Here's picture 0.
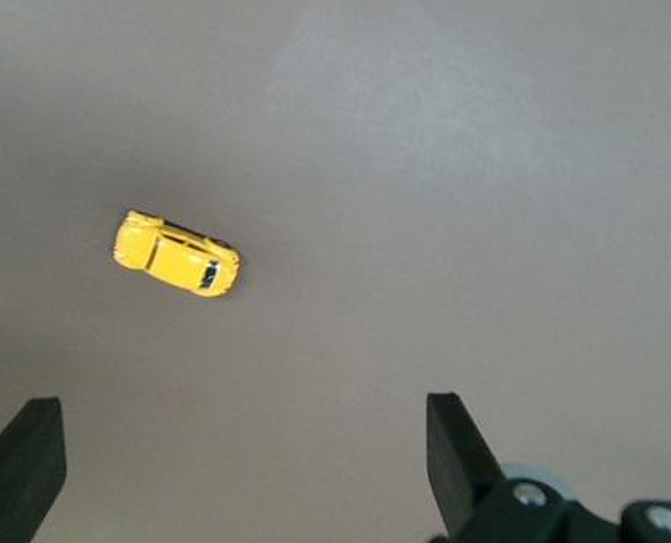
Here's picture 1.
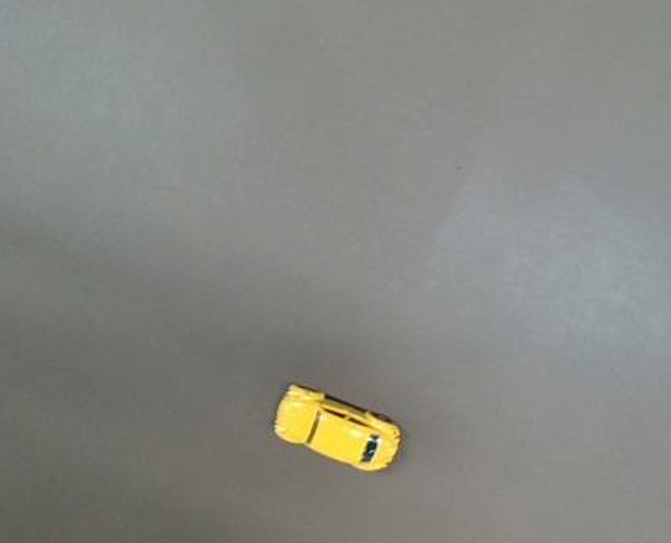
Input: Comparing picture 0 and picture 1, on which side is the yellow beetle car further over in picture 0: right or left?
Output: Left.
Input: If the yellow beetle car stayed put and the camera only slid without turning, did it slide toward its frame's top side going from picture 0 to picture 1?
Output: Yes.
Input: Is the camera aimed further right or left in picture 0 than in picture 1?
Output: Right.
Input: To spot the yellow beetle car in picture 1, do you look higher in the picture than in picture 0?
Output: No.
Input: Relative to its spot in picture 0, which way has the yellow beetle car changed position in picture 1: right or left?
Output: Right.
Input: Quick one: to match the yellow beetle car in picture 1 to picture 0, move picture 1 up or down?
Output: Up.
